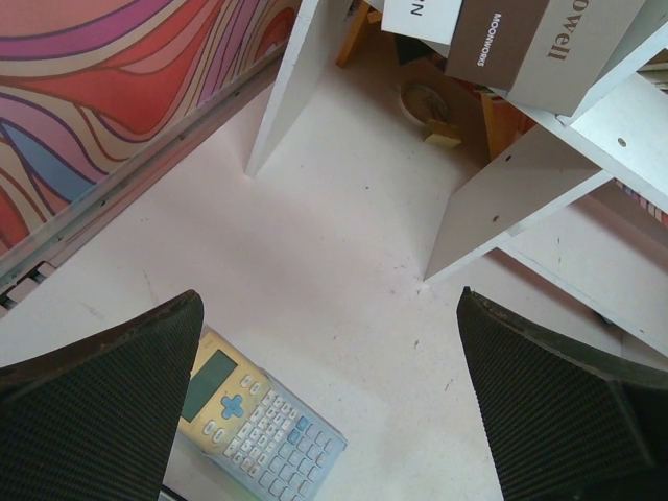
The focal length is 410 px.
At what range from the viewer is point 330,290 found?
0.443 metres

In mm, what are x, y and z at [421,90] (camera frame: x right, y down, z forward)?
(139, -255, 653)

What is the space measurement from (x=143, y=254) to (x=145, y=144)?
0.163m

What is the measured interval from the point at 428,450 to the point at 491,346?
0.341m

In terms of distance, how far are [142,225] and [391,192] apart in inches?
11.88

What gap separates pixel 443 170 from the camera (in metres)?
0.594

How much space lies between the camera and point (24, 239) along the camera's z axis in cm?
39.3

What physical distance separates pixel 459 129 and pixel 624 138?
1.073 feet

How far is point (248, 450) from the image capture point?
33.4 cm

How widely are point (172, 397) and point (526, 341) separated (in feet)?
0.326

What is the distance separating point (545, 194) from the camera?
344 mm

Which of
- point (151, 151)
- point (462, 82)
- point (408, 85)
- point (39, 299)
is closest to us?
point (39, 299)

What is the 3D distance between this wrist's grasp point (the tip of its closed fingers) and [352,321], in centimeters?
29.4

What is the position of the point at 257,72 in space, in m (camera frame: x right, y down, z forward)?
(-0.117, -0.269, 0.620)

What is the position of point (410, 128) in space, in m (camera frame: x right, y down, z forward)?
(0.113, -0.179, 0.605)

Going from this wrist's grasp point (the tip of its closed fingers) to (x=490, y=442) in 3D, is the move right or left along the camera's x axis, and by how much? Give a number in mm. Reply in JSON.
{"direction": "right", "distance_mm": 48}

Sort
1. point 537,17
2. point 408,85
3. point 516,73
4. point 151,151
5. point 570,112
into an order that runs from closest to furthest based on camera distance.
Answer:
point 537,17 < point 516,73 < point 570,112 < point 151,151 < point 408,85

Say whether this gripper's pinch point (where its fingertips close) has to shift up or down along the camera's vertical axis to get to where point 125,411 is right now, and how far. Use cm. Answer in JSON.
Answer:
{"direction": "down", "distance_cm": 2.0}

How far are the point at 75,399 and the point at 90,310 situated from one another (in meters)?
0.317

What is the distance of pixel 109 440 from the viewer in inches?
3.45

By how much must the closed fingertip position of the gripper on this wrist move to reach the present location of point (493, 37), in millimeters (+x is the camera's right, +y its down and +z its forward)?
(89, -135, 74)

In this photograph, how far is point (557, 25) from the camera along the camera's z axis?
222mm

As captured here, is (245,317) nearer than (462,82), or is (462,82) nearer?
(245,317)

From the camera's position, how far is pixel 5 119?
0.962 feet

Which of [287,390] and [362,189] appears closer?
[287,390]

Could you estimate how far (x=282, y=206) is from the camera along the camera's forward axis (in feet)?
1.528

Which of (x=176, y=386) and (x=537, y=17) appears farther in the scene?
(x=537, y=17)
